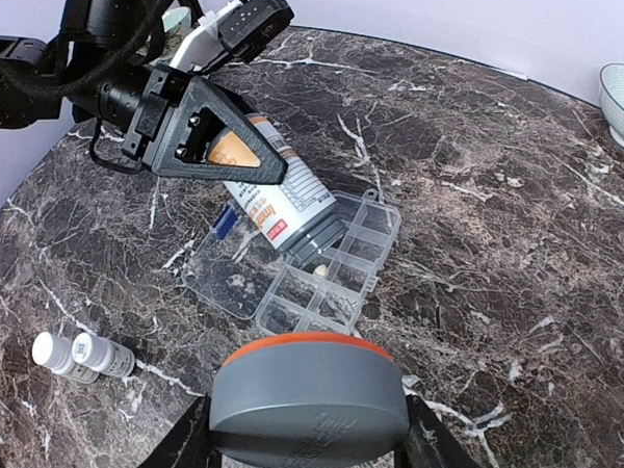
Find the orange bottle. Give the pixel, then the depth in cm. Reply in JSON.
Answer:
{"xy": [290, 208], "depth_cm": 21.8}

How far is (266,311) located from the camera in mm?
268

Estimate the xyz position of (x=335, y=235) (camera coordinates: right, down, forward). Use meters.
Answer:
(0.015, 0.001, 0.226)

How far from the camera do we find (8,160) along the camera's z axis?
0.454 meters

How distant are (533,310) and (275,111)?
33.2 cm

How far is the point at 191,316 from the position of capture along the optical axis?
0.913ft

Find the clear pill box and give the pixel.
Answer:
[373, 230]

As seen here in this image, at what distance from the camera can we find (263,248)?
0.983ft

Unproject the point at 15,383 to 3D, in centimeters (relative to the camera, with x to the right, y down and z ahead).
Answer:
(-32.5, 16.4, 27.2)

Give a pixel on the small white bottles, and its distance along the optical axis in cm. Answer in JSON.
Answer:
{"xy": [82, 356], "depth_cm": 22.0}

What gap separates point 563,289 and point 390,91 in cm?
27.4

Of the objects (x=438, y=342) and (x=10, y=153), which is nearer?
(x=438, y=342)

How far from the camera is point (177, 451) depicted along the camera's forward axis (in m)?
0.064

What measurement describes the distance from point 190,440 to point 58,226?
1.434 ft

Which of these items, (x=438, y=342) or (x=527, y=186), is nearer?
(x=438, y=342)

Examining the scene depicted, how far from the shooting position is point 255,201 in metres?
0.223

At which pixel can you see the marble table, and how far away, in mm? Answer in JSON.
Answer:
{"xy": [483, 192], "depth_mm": 283}

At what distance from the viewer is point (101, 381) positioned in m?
0.260

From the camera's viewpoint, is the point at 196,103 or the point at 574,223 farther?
the point at 574,223

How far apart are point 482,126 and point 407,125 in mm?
78

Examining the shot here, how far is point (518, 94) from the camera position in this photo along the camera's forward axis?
0.337 meters
